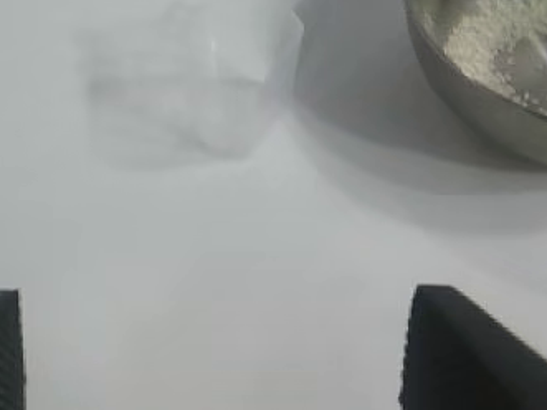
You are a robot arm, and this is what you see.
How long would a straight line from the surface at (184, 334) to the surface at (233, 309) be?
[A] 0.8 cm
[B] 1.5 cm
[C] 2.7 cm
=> C
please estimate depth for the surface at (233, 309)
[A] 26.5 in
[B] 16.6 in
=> B
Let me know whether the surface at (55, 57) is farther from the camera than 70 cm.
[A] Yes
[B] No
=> B
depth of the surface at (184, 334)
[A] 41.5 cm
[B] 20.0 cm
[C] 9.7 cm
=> A
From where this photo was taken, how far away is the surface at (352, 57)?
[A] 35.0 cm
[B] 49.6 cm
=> B
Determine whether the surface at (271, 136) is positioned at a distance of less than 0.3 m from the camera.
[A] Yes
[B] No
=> B
